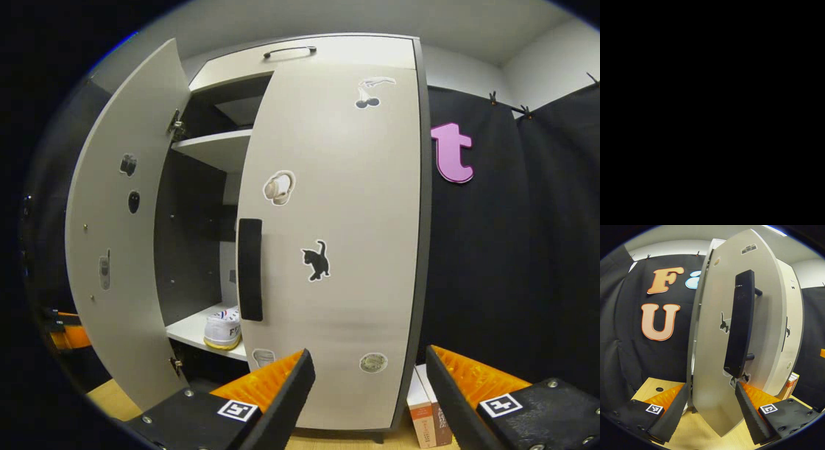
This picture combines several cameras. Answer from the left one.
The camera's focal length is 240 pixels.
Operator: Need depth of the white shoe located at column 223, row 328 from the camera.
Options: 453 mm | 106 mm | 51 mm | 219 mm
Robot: 453 mm
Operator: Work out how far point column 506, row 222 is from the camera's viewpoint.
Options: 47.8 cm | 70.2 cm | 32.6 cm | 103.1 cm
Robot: 70.2 cm
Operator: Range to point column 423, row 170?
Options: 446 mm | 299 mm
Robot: 299 mm
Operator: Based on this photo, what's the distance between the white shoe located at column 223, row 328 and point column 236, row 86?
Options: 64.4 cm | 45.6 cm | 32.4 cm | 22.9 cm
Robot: 64.4 cm
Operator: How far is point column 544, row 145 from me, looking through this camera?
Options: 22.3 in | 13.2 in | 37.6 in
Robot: 22.3 in
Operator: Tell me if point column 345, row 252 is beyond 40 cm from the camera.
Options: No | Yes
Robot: No
